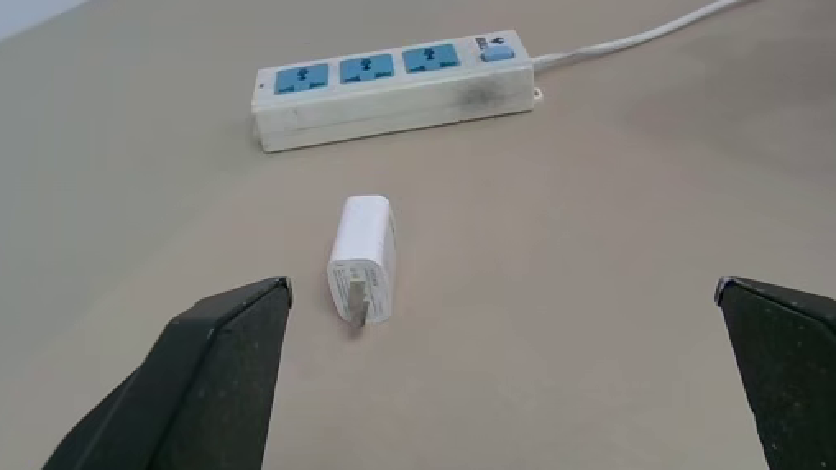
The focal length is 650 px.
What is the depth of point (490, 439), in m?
0.237
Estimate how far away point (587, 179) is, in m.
0.350
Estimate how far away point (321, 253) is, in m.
0.323
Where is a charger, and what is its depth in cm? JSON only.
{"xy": [365, 260], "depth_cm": 27.0}
